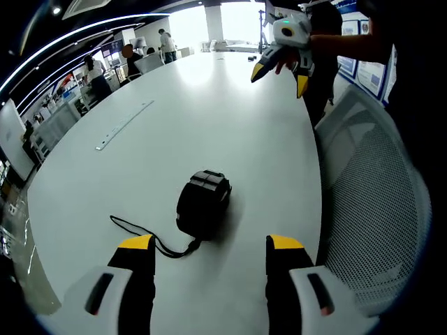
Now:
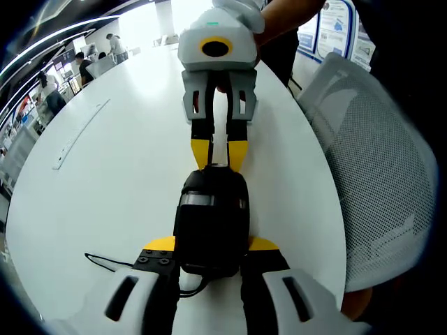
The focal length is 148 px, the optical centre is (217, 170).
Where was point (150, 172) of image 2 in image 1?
[178, 166]
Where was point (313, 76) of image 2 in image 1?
[336, 104]
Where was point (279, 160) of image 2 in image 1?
[276, 175]
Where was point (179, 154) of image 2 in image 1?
[202, 157]
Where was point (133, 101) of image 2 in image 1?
[175, 106]
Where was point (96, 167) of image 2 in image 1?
[137, 154]
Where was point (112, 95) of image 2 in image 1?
[158, 96]
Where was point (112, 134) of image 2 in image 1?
[154, 131]
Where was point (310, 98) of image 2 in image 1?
[326, 125]
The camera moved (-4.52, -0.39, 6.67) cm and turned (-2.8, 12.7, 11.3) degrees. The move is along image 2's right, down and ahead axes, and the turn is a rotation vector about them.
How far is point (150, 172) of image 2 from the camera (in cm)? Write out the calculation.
Match in image 1: (178, 166)
Lens distortion: too large to triangulate
Depth by eye ≈ 19.6 cm
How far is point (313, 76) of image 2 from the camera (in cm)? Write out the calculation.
Match in image 1: (336, 104)
Lens distortion: too large to triangulate
Depth by eye ≈ 26.8 cm
